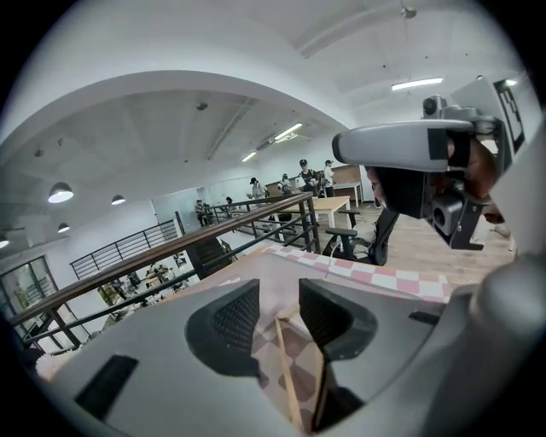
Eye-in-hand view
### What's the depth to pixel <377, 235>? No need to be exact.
approx. 0.9 metres

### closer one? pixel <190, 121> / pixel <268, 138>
pixel <190, 121>

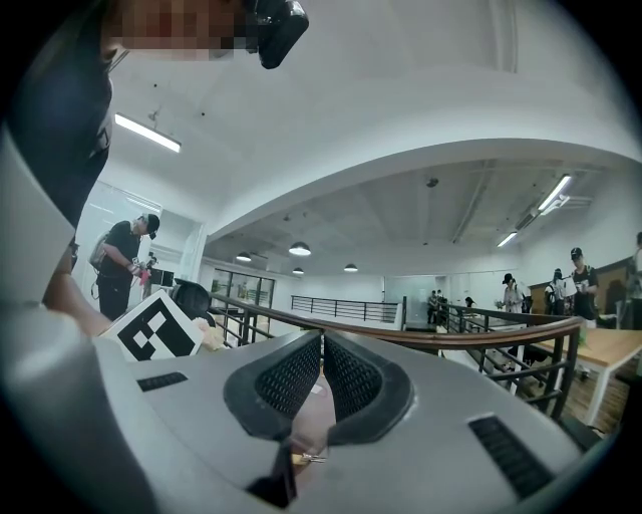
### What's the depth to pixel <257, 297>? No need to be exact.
approx. 7.1 metres

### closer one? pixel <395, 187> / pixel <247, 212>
pixel <247, 212>

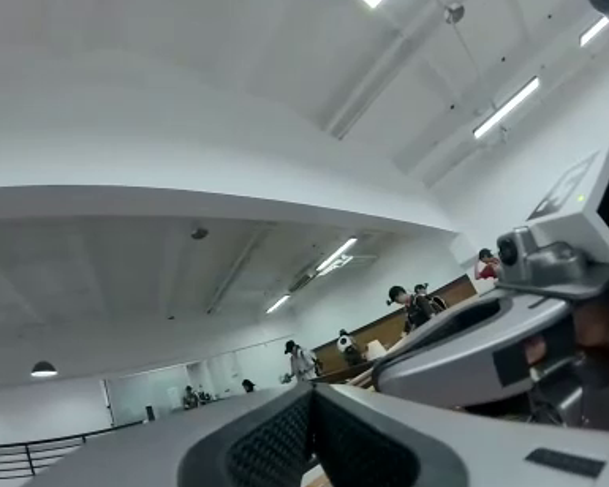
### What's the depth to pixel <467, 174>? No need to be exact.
approx. 4.0 metres

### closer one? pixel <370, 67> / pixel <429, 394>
pixel <429, 394>

